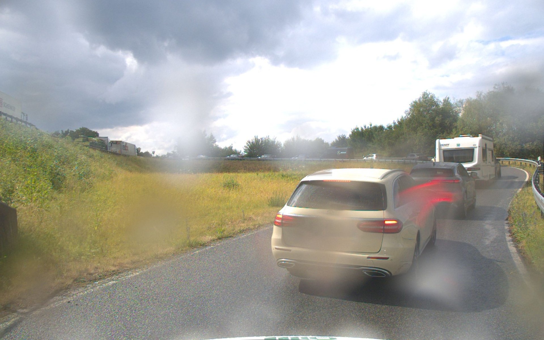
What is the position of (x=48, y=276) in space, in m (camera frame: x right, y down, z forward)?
(-3.28, 1.49, 6.56)

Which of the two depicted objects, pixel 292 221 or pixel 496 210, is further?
pixel 496 210

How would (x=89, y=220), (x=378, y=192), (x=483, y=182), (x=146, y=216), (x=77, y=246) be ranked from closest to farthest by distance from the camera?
(x=378, y=192) → (x=77, y=246) → (x=89, y=220) → (x=146, y=216) → (x=483, y=182)

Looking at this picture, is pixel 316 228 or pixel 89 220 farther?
pixel 89 220

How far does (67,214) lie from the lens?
1080 centimetres

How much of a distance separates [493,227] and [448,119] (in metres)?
70.8

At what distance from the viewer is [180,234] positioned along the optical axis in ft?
36.1

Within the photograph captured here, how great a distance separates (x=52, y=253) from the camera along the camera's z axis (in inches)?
315

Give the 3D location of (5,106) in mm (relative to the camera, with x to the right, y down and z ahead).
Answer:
(-26007, -5509, 43851)

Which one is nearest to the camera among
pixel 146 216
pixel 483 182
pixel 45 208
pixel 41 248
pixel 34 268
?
pixel 34 268

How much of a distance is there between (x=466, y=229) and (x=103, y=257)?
7.82 meters

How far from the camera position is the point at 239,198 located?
2027cm

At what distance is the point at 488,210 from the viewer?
1454cm

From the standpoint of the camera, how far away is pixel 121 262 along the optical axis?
7.50 meters

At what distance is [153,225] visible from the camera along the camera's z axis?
41.4 ft

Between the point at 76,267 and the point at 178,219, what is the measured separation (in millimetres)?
6459

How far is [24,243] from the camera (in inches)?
309

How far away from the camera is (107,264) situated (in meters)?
7.36

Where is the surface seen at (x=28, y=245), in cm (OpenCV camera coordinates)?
(-425, 127, 783)

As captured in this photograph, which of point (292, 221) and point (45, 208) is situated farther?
point (45, 208)

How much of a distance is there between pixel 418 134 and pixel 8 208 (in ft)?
247

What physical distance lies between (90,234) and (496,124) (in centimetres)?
7143

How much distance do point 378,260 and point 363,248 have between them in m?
0.21
